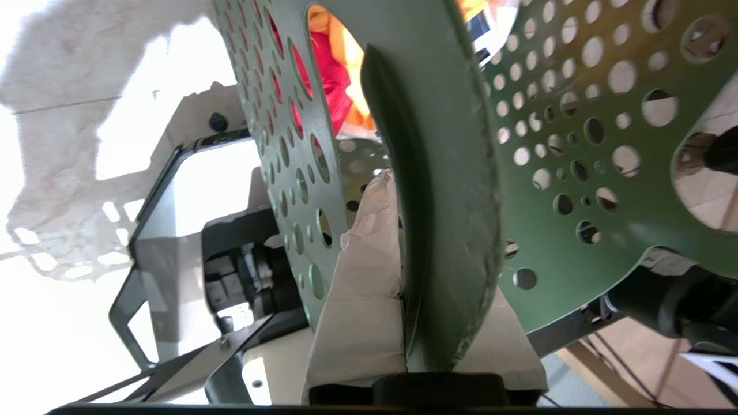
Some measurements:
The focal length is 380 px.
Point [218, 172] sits 20.0 inches from the camera.
